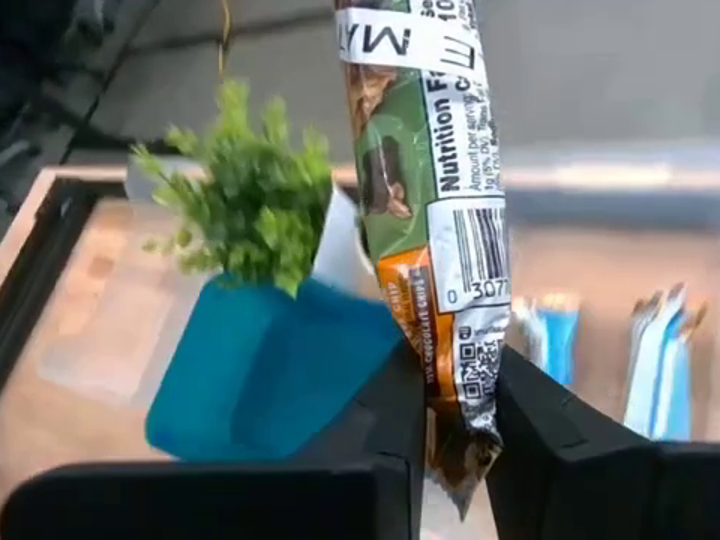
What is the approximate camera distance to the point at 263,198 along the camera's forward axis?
282mm

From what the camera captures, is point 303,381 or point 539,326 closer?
point 539,326

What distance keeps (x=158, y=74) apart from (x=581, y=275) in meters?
2.742

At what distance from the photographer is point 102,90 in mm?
2810

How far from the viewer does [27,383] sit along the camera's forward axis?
0.547m

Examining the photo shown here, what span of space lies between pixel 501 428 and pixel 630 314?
0.774ft

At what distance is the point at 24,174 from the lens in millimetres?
2811

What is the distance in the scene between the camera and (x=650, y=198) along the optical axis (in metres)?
0.263

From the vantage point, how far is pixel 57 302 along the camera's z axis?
22.93 inches

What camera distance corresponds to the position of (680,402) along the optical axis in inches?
8.69

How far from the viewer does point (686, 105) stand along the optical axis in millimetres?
1091

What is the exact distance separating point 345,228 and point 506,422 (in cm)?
25.8

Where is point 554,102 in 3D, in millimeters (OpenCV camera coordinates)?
(532, -458, 1288)

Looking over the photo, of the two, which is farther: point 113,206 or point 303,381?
point 113,206

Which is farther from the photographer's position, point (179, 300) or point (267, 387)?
point (179, 300)

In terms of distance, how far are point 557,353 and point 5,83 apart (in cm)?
259.4

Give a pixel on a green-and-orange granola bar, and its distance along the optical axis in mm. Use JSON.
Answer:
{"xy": [423, 210], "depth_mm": 79}

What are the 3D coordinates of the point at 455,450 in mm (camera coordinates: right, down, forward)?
(17, 32, 84)

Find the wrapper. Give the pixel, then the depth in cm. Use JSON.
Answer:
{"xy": [458, 393], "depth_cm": 8.0}
